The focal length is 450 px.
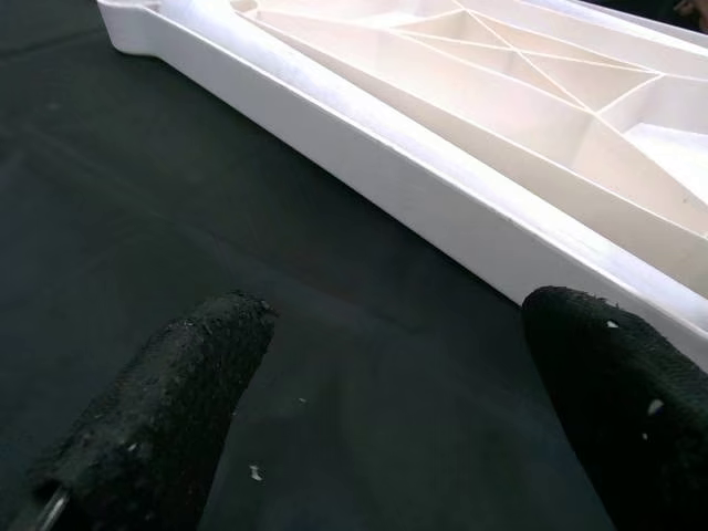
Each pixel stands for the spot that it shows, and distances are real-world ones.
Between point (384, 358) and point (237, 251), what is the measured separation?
0.264 ft

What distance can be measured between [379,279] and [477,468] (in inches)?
3.26

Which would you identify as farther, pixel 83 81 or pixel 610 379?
pixel 83 81

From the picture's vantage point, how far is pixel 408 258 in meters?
0.201

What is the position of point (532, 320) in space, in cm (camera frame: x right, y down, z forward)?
(3.8, 1.2, 9.5)

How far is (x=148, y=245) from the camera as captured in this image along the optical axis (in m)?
0.195

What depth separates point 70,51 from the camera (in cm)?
31.3

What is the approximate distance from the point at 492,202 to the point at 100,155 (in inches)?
7.93

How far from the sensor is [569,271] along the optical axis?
15.6cm

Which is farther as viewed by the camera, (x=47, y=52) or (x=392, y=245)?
(x=47, y=52)

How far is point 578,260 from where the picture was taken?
0.151 meters

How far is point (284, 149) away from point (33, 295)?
134 millimetres

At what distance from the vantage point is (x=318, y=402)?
15.3cm

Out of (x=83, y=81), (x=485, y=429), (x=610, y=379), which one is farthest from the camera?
(x=83, y=81)

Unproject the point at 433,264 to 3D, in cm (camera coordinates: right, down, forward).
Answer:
(3.4, 0.0, 19.9)

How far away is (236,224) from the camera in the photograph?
0.686ft

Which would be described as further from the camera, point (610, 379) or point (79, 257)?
point (79, 257)

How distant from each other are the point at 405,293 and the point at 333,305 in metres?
0.031

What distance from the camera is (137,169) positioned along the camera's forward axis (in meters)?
0.231

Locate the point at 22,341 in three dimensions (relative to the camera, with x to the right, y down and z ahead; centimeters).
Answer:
(-11.7, 2.7, 15.7)

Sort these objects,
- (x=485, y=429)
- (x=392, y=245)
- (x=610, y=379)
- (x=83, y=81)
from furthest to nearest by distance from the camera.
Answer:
(x=83, y=81) > (x=392, y=245) > (x=485, y=429) > (x=610, y=379)

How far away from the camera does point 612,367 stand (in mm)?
70

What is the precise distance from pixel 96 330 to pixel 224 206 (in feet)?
0.265
